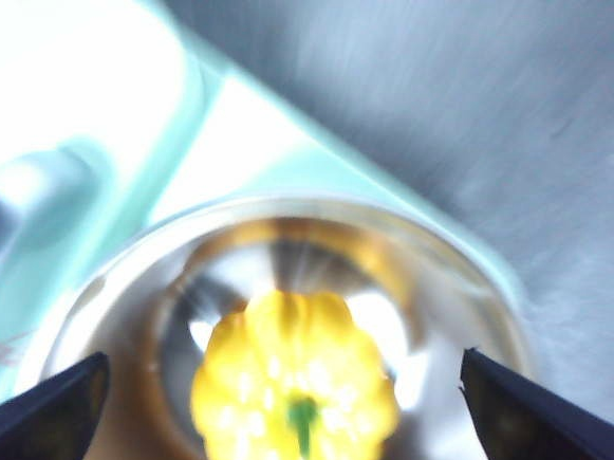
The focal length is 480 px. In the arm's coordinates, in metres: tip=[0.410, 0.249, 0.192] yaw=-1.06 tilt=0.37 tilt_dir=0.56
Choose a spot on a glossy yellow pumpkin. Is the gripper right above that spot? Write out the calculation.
Glossy yellow pumpkin: pixel (296, 397)
Spot straight below the gripper: (288, 333)
Gap right in the image ≈ 0.003 m
Gap up in the image ≈ -0.022 m
Image right, in the arm's axes = (cos(yaw), sin(yaw)) = (cos(-1.06), sin(-1.06)) = (0.489, -0.872)
Image up, in the arm's axes = (-sin(yaw), cos(yaw)) = (0.872, 0.489)
Move = gap right × image right + gap up × image up = 0.003 × (0.489, -0.872) + (-0.022) × (0.872, 0.489) = (-0.018, -0.013) m
Goal = tip + move = (0.410, 0.249) + (-0.018, -0.013) = (0.392, 0.236) m
Length of the move = √((-0.018)² + (-0.013)²) = 0.022 m
Lined up (within 0.02 m)? 0.022 ≥ 0.02, so no
